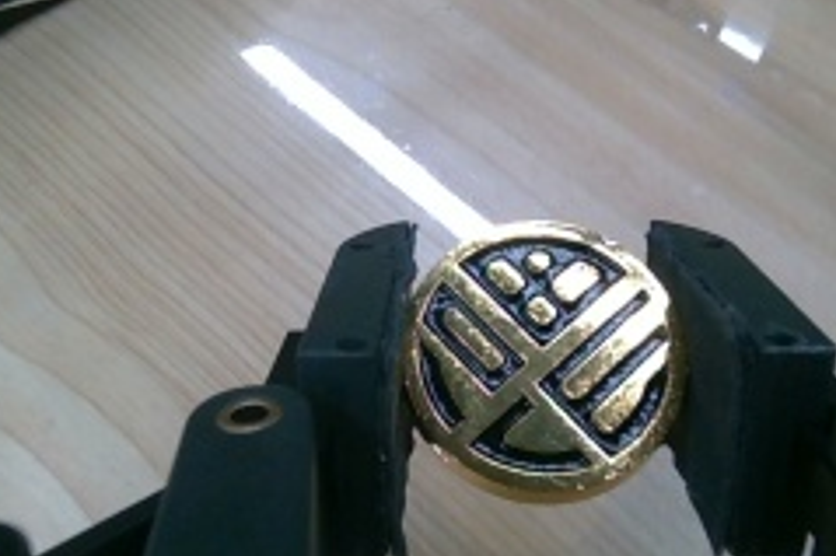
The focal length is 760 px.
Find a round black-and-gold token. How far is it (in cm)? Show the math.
Pixel: (540, 354)
Edge pixels: (543, 222), (543, 498)
Size in the image = 498 - 222 = 276 px
Real size ≈ 3.3 cm
Depth = focal length × real size / size in the image = 760 × 3.3 / 276 = 9.1 cm
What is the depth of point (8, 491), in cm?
14.7
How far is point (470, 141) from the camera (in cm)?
18.7
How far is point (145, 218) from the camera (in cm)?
17.7
